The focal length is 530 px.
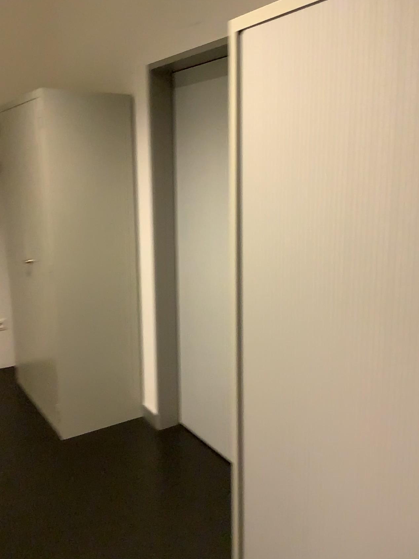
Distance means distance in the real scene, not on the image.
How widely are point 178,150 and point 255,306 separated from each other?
1521 millimetres

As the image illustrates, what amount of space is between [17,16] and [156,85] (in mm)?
1631

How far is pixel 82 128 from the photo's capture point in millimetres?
2754

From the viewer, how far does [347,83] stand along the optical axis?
44.5 inches

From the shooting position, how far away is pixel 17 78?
12.3 feet

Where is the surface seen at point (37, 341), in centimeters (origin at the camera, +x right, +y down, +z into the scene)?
(-104, 37, 318)

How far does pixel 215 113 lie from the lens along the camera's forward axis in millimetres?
2464

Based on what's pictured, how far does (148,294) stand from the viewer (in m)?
3.02

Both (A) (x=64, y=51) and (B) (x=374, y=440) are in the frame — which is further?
(A) (x=64, y=51)

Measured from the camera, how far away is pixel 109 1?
3010 mm

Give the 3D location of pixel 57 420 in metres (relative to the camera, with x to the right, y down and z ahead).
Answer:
(-0.86, 0.80, 3.02)

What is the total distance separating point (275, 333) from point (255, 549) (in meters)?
0.73

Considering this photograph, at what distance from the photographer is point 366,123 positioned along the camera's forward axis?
3.61ft

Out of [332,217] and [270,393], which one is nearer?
[332,217]

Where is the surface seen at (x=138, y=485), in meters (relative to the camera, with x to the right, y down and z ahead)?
(-0.34, 0.98, 2.55)

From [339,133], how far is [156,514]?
73.2 inches

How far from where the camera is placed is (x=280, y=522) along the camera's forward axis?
1.54 metres

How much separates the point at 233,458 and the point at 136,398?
1.58 meters

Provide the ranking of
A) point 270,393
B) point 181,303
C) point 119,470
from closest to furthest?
1. point 270,393
2. point 119,470
3. point 181,303

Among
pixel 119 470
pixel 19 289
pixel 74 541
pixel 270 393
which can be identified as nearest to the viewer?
pixel 270 393

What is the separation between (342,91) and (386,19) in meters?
0.16

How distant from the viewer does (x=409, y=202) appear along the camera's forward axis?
40.9 inches

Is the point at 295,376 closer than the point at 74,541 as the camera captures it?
Yes
